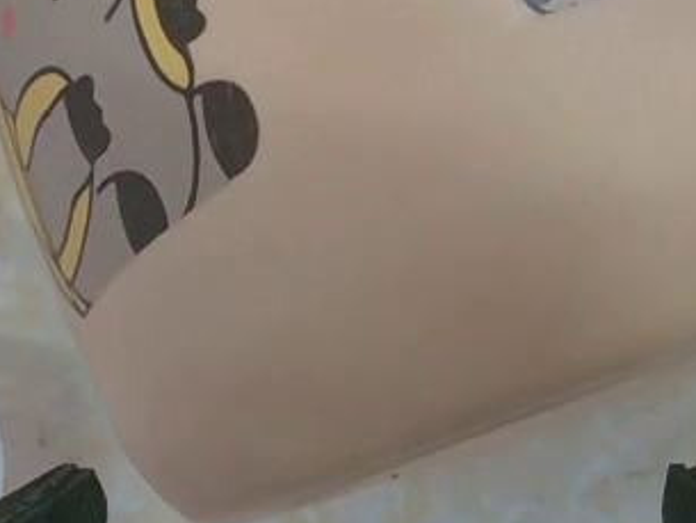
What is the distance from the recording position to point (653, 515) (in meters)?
0.304

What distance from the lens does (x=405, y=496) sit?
0.333m

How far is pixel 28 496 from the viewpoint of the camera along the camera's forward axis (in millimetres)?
127

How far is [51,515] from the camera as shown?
125 millimetres

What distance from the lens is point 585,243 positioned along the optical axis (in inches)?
4.87

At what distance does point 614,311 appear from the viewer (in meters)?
0.124

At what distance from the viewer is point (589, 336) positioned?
0.124m

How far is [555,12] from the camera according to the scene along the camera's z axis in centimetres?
12.4
